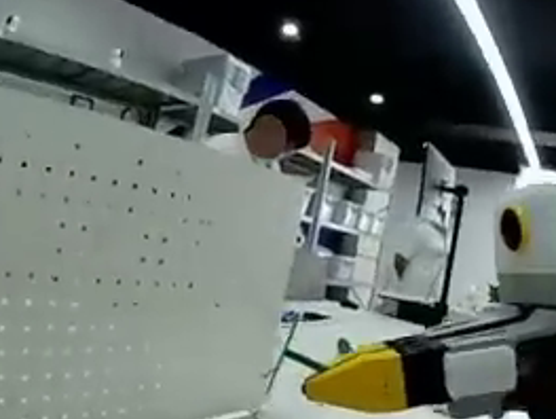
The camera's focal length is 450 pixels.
In this photo, of point [87, 415] and point [231, 331], the more distant one is point [231, 331].
In this photo, of point [273, 263] and point [531, 117], the more distant one is point [531, 117].
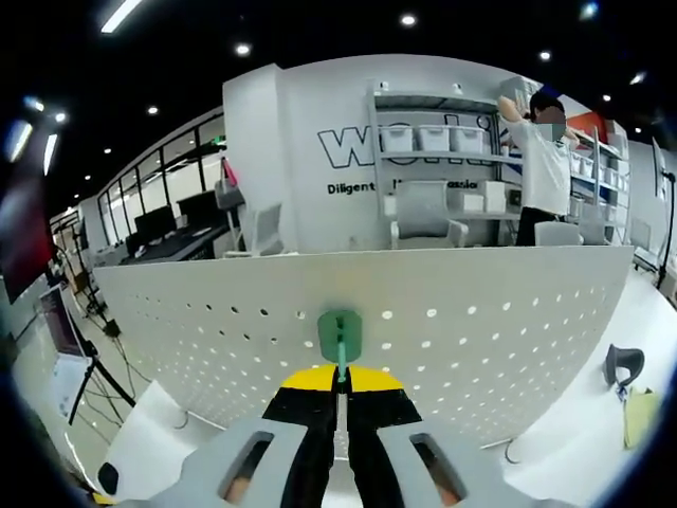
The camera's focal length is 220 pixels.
In this photo, of point [310, 106] and point [496, 303], the more distant one is point [310, 106].
In this photo, of point [171, 369] and the white pegboard @ [455, 339], the more distant one is point [171, 369].
